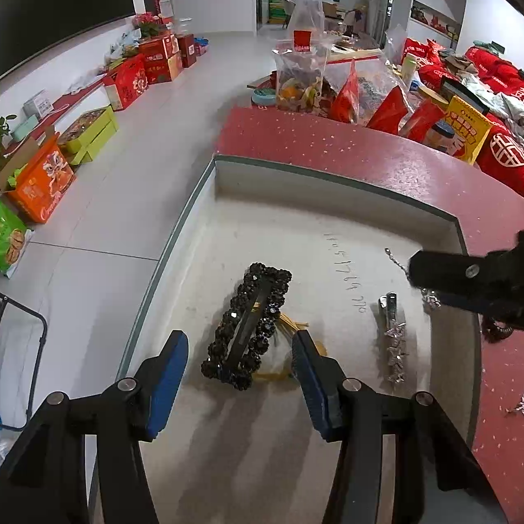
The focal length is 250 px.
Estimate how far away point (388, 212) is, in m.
0.168
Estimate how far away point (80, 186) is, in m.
1.048
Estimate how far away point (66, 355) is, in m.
0.668
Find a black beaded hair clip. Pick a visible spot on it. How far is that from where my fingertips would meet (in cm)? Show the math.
Where the fingertips would meet: pixel (239, 336), depth ≈ 13.1 cm
Black beaded hair clip: pixel (265, 284), depth ≈ 15.2 cm
Ahead = object depth - fingertip depth = 15.2 - 13.1 = 2.1 cm
Right of the fingertips ≈ 1.6 cm
Down from the fingertips ≈ -2.7 cm
Distance = sqrt(ahead^2 + right^2 + down^2) = sqrt(2.1^2 + 1.6^2 + (-2.7)^2) = 3.8 cm
